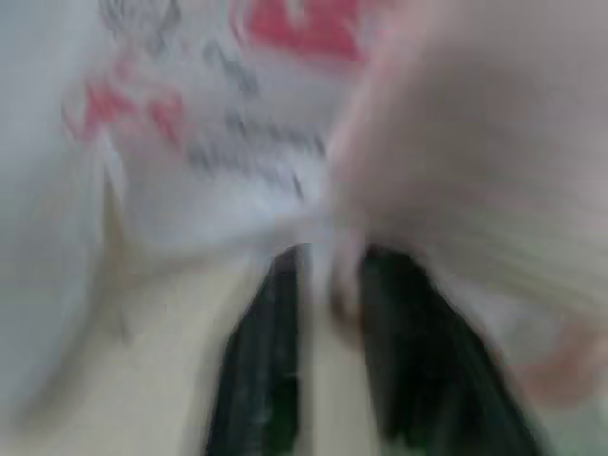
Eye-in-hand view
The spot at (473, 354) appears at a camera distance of 6.4 cm.
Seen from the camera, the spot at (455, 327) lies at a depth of 6.9 cm.
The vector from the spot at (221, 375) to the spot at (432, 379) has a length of 3.7 cm.
